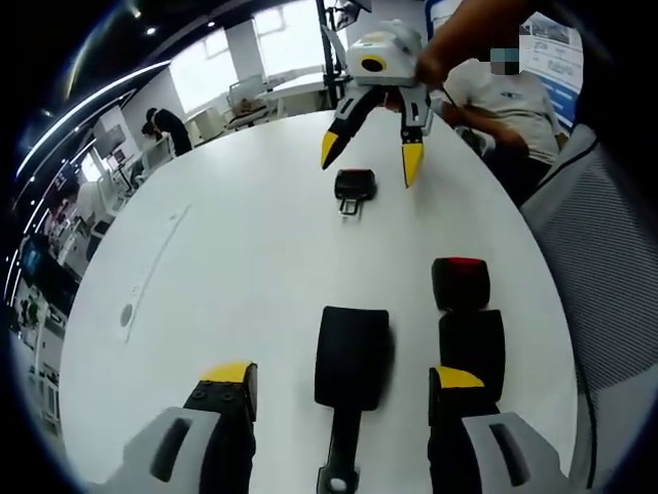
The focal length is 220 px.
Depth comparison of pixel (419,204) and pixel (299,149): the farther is pixel (299,149).
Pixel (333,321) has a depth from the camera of 14.8 cm.
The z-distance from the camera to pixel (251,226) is 26.8 cm.
